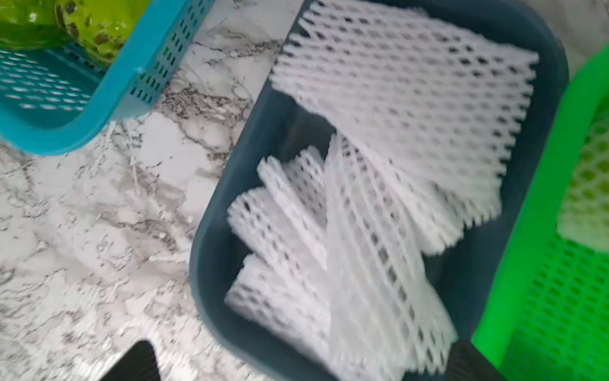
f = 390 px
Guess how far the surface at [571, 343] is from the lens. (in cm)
27.0

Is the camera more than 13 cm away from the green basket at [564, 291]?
yes

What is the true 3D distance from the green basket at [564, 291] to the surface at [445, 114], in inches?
6.2

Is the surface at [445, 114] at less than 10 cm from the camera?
no

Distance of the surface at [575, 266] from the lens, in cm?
27.1

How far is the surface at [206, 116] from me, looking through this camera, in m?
0.302

